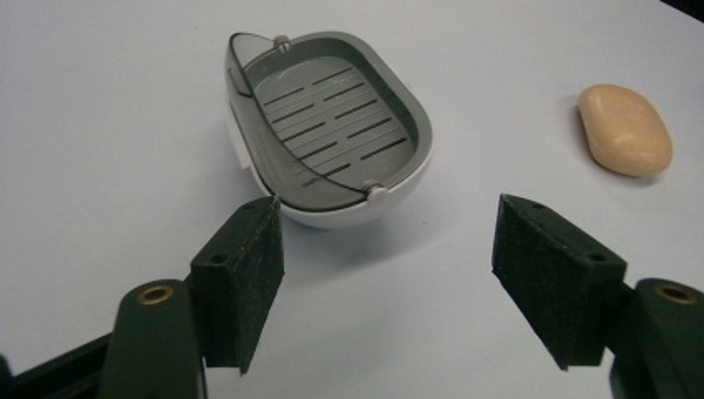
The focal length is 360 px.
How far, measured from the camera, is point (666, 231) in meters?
0.225

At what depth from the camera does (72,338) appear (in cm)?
14.7

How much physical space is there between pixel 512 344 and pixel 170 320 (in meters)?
0.158

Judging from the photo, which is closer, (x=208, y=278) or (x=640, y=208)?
(x=208, y=278)

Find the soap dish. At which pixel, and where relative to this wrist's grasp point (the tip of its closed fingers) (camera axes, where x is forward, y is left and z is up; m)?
[332, 125], offset (0.081, 0.020, 0.047)

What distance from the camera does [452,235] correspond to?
0.203 metres

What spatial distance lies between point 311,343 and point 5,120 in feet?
0.747

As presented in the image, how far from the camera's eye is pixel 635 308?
0.207 ft

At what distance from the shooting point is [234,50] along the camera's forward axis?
19.2 centimetres

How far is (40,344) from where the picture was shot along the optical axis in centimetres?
14.4

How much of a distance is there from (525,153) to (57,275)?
281mm

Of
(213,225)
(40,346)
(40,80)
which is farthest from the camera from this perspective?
(40,80)

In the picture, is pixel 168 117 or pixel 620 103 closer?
pixel 168 117

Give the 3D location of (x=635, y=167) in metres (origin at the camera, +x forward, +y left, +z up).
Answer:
(0.239, -0.189, 0.022)

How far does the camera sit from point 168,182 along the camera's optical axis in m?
0.202

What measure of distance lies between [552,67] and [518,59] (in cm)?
3.2

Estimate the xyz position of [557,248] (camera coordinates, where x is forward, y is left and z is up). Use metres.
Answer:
(0.076, -0.043, -0.010)

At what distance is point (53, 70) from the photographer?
9.78 inches
